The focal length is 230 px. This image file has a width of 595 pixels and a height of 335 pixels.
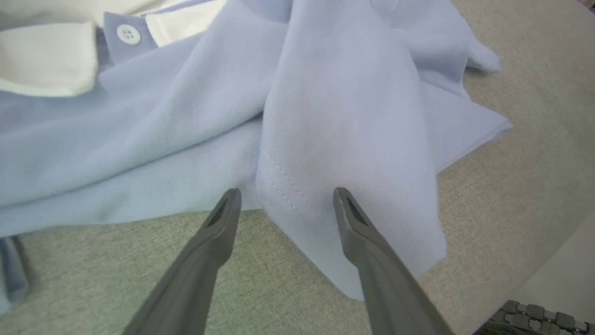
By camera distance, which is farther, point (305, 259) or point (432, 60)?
point (432, 60)

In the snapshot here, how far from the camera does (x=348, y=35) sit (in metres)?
0.14

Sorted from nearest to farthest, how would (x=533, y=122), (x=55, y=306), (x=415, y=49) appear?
(x=55, y=306) → (x=415, y=49) → (x=533, y=122)

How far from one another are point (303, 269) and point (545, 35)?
0.38m

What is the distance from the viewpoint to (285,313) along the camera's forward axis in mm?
122

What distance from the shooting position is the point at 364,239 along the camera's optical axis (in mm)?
75

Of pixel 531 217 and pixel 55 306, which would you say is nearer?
pixel 55 306

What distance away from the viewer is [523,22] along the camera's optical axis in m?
0.25

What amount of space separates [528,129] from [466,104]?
0.09 m

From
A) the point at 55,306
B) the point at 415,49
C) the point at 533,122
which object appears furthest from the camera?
the point at 533,122

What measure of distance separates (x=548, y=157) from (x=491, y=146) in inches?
2.59

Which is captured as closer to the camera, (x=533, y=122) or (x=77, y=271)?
(x=77, y=271)

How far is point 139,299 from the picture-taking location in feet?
0.36

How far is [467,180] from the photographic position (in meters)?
0.17

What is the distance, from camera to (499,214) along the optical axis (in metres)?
0.16

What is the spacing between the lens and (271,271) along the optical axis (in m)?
0.12

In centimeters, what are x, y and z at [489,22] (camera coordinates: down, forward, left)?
(-15.0, 23.4, -20.8)

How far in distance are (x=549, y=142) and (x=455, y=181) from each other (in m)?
0.12

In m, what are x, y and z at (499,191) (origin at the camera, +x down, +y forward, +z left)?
(0.022, 0.168, -0.154)

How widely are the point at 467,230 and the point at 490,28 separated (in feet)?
0.72

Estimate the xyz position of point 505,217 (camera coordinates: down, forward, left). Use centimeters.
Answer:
(4.1, 16.4, -15.6)

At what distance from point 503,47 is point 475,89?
0.08 m

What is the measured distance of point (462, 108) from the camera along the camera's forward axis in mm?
160
